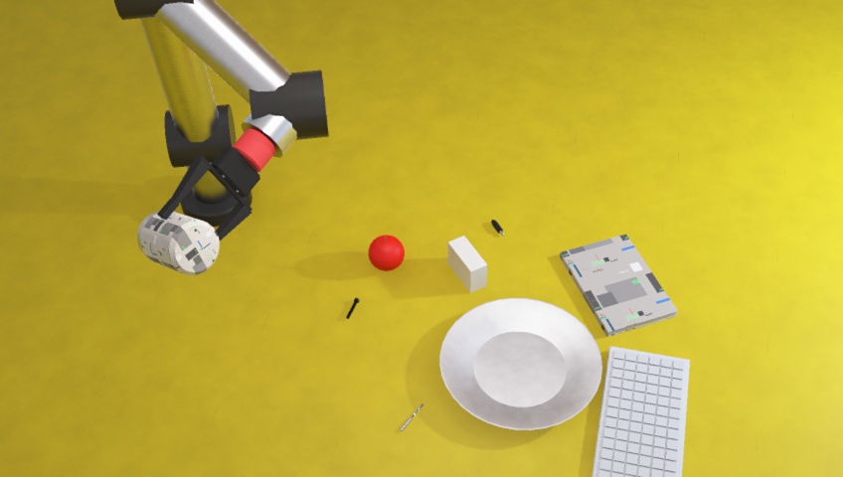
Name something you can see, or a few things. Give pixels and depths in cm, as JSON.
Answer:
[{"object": "jar", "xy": [179, 242], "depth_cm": 140.5}, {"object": "book", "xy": [617, 285], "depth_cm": 175.3}]

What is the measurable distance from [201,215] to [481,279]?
536 millimetres

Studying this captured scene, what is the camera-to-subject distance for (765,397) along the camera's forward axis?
5.269 ft

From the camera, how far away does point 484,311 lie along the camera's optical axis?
1.710 meters

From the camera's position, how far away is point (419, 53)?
223.9cm

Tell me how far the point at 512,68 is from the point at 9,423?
1.236 metres

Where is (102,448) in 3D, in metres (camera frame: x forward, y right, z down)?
(1.566, -0.495, 0.327)

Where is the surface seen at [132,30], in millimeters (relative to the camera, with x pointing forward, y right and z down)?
(2319, -665, -479)

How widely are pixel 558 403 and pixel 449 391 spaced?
173mm

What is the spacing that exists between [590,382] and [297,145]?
0.792 m

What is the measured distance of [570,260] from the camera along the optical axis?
1.795 meters

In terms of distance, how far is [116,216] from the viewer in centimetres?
191.1

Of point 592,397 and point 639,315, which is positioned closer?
point 592,397

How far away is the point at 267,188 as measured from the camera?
1955 mm

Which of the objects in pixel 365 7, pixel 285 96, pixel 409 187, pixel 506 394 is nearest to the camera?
pixel 285 96

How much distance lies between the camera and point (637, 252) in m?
1.804

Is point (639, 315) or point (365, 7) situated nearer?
point (639, 315)

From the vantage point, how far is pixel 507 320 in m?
1.710
